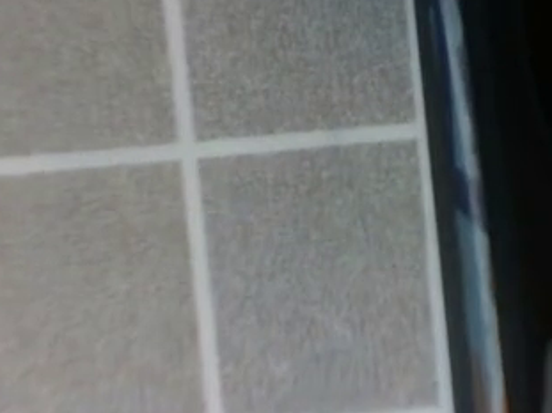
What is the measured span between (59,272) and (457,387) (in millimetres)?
69

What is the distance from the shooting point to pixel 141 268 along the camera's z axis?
0.18 m

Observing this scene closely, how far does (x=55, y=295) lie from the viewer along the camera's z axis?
0.594ft

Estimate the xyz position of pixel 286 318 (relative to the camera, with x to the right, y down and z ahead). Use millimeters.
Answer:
(2, 19, 180)

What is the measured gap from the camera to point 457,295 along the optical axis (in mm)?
179

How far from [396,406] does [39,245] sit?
6.5cm

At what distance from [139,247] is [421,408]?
0.180 ft

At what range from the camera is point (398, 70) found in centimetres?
17.6

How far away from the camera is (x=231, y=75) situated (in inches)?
6.95

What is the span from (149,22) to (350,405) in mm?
72

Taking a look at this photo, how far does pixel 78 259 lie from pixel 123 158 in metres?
0.02

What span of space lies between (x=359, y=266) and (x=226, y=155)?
0.095 feet

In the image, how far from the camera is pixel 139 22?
6.94 inches

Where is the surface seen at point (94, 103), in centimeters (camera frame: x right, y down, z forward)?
(-2.9, -1.7, 17.8)

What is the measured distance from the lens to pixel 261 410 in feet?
0.60

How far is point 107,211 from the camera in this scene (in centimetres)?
17.9

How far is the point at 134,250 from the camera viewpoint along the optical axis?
0.590 ft

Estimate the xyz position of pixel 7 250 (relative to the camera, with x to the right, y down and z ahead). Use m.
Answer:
(-0.044, 0.007, 0.181)
